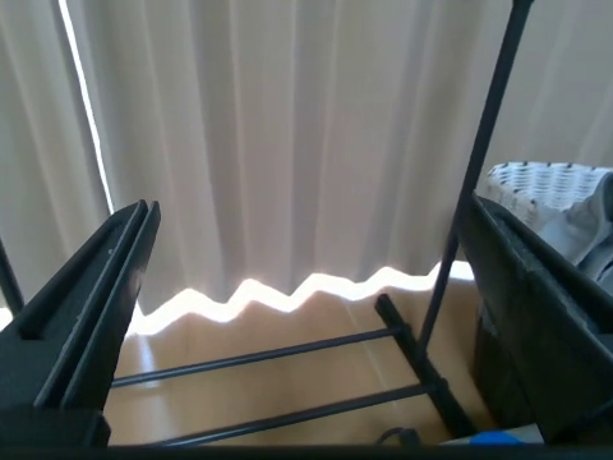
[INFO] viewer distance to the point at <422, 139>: 963 mm
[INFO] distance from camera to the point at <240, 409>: 860 mm
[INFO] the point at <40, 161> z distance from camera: 784 mm
